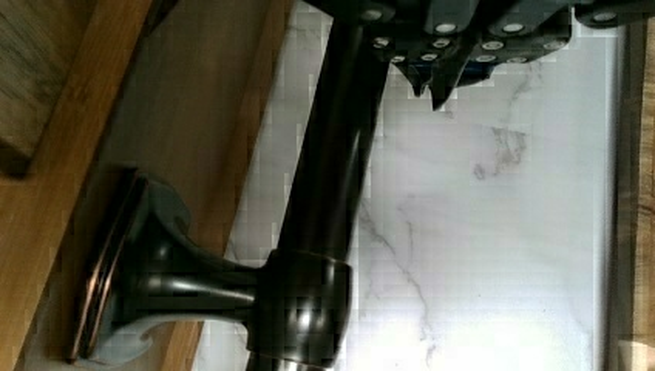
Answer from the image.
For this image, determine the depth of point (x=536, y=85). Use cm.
23.1
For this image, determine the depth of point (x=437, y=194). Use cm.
21.5
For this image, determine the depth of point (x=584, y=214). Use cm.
21.3
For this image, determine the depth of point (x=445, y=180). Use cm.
21.7
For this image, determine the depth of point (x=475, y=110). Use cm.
22.7
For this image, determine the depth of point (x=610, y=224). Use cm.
21.2
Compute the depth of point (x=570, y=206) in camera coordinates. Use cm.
21.4
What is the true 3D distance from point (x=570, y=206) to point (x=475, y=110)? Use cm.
6.1
